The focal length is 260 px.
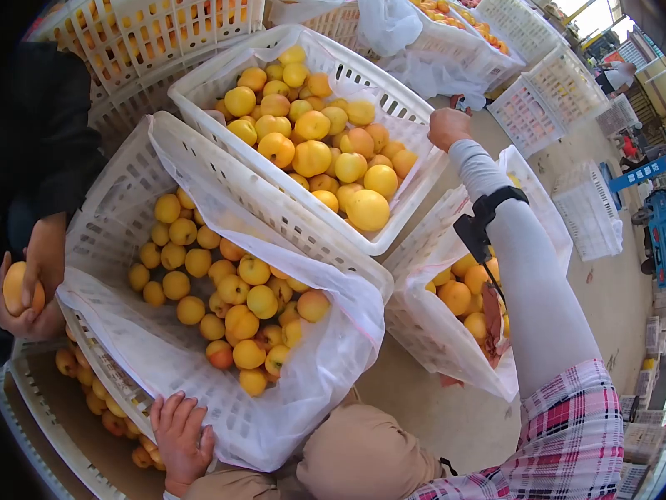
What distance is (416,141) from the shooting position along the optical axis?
532mm

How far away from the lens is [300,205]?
338mm

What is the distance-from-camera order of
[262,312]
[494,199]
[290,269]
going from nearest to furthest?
[494,199]
[290,269]
[262,312]

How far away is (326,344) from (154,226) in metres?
0.482

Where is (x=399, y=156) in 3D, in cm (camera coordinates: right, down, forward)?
(13.9, -19.7, 50.1)

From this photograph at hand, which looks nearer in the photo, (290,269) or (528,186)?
(290,269)

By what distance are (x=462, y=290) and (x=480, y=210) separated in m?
0.226

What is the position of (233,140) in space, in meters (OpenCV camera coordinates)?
(-0.153, -0.166, 0.341)

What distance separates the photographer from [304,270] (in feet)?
1.131

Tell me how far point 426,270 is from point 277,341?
0.344 metres

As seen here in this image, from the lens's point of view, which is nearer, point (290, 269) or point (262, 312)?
point (290, 269)

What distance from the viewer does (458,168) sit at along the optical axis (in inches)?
12.61

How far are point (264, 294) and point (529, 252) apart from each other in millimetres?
453

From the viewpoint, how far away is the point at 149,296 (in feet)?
1.588

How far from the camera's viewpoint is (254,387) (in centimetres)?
44.9

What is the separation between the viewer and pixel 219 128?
33.8cm

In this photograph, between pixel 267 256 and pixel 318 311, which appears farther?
pixel 318 311

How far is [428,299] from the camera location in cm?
34.8

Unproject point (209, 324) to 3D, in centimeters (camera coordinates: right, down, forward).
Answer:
(-27.7, 16.2, 50.2)

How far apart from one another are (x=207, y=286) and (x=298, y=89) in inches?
21.74

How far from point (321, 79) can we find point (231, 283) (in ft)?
1.629

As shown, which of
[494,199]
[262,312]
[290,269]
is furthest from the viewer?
[262,312]

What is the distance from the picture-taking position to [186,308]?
493 millimetres
